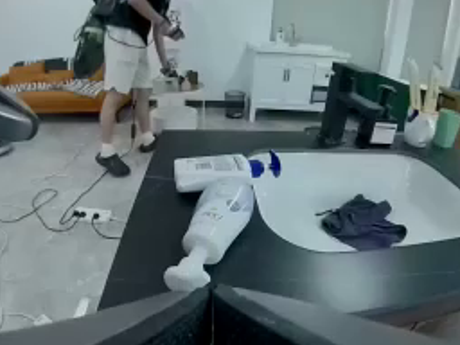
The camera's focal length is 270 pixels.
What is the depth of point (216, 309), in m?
0.099
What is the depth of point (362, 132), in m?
0.607
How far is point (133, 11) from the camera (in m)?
1.563
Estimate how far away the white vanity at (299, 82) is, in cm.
284.7
